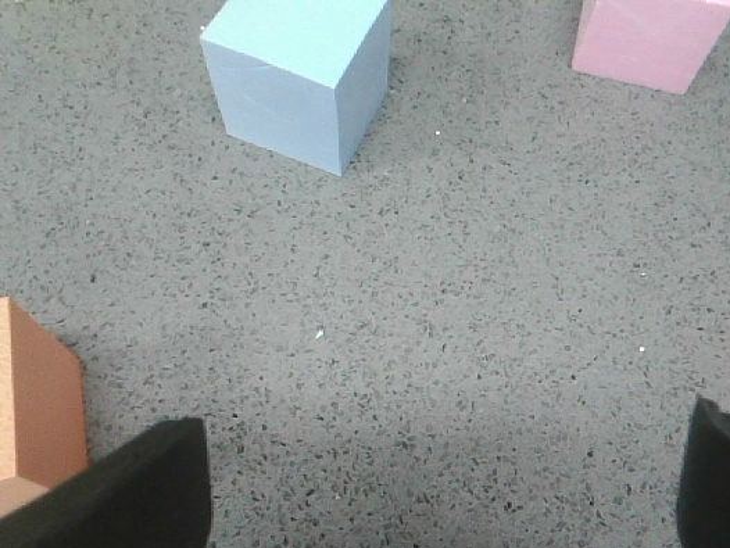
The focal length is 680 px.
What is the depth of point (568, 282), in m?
0.31
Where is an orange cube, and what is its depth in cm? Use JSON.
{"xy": [35, 403], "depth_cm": 22.4}
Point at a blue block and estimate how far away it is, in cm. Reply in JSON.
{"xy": [299, 76], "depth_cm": 27.4}
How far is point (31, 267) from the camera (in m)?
0.29
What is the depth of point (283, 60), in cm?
27.5
